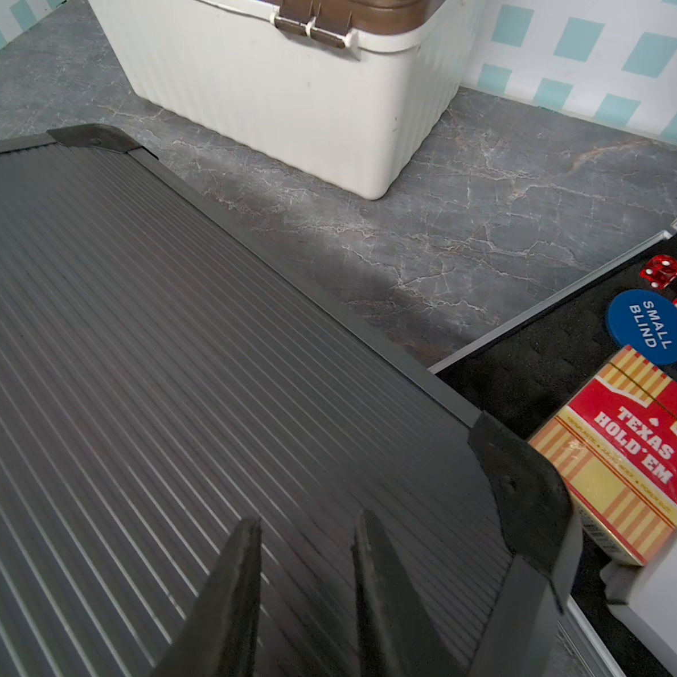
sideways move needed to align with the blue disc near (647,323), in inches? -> 8.7 inches right, roughly.
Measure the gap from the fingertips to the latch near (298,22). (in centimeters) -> That's about 26.0 centimeters.
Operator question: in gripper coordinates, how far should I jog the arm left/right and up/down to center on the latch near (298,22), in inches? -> Shift 0.2 inches left and 5.5 inches up.
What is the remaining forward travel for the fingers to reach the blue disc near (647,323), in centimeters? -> 16.2 centimeters in the pointing direction.
